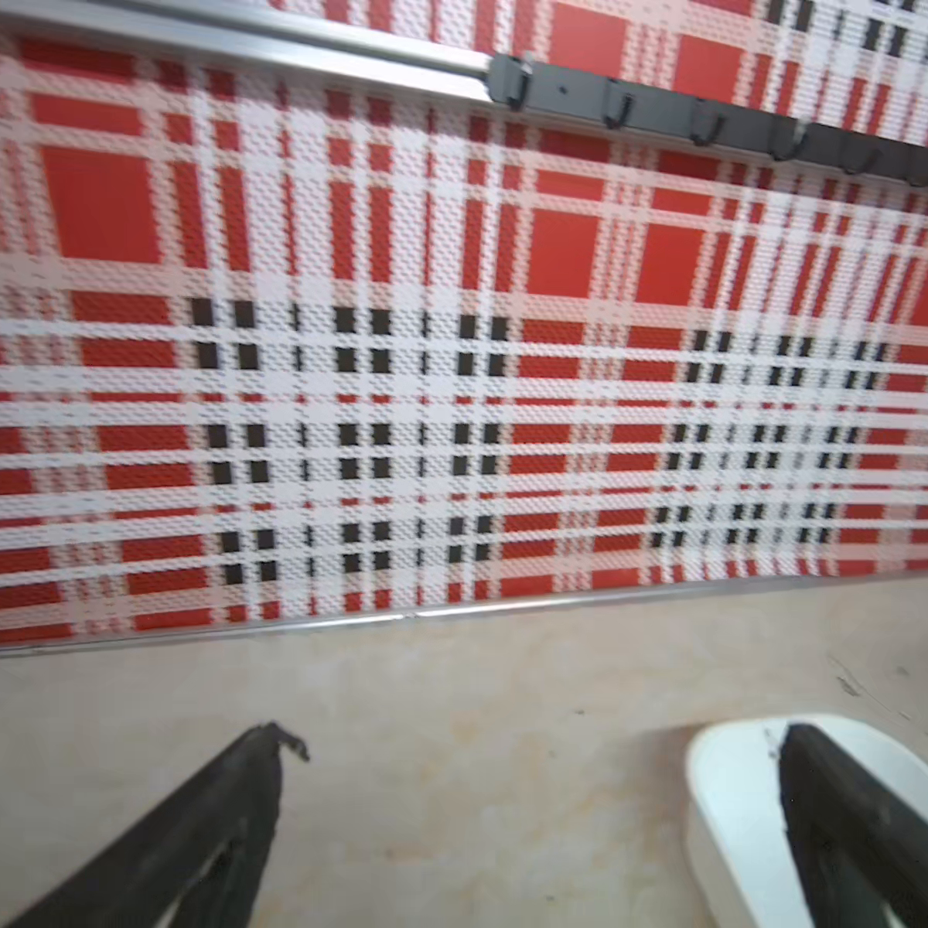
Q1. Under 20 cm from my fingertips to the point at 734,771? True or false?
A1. false

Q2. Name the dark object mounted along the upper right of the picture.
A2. a rail with hooks

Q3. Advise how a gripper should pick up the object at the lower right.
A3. Grip it gently by its rim and keep it level.

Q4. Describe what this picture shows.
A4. A gripper's two dark fingers reach over a beige surface with a white rounded container at the right, in front of a red, white and black plaid backing with a dark hook rail.

